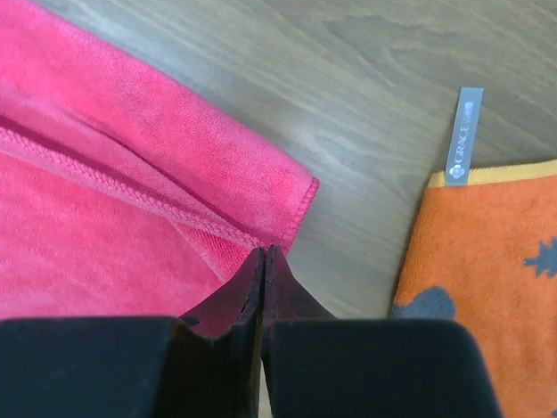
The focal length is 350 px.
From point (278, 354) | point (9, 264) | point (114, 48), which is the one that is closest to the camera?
point (278, 354)

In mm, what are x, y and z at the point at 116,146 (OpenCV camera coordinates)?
(-90, -35, 194)

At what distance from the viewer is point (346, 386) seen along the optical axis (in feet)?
0.10

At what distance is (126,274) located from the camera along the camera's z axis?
218 mm

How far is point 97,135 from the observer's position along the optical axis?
0.636 ft

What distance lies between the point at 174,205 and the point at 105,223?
0.169 feet

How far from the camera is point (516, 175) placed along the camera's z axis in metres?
0.20

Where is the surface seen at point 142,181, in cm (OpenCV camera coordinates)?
(-7.6, -1.5, 19.5)

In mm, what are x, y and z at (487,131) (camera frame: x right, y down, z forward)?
(128, -47, 212)

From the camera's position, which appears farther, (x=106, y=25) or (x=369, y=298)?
(x=369, y=298)

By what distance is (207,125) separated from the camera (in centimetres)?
19.3

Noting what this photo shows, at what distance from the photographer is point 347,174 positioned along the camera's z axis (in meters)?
0.21

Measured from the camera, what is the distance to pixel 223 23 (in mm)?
196

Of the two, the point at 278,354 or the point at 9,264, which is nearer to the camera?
the point at 278,354

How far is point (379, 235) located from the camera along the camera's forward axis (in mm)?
222

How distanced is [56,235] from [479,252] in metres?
0.26

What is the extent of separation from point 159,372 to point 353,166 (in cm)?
19.5

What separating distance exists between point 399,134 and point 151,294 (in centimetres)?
18.2

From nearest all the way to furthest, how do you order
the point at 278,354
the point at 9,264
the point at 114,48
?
the point at 278,354 < the point at 114,48 < the point at 9,264

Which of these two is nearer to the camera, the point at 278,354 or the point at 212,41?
the point at 278,354

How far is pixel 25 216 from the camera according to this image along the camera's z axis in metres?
0.21

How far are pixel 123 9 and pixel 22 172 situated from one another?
0.11 metres

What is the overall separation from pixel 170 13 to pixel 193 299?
168 mm
